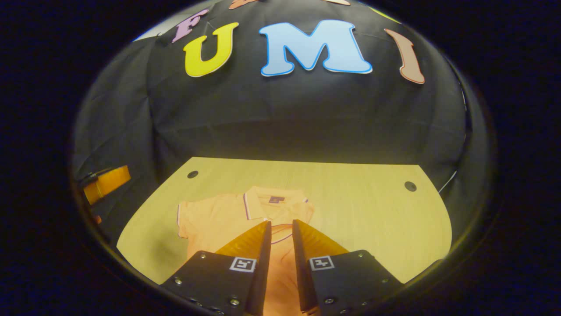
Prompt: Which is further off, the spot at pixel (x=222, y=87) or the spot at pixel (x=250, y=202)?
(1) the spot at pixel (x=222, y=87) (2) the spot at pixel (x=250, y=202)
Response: 1

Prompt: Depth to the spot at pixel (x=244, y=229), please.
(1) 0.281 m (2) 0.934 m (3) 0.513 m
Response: 1

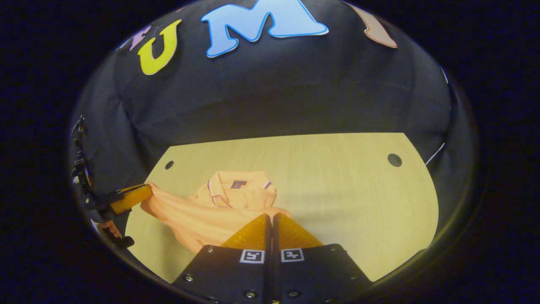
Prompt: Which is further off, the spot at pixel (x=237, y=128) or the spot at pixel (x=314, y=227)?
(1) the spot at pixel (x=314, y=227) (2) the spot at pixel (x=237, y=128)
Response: 2

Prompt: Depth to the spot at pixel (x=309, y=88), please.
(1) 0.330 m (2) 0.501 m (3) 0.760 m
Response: 1

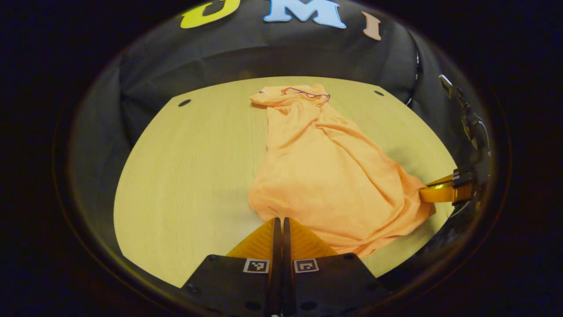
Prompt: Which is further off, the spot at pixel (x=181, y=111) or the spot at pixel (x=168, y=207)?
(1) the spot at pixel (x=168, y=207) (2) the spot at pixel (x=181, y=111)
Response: 2

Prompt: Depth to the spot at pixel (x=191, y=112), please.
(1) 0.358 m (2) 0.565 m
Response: 1

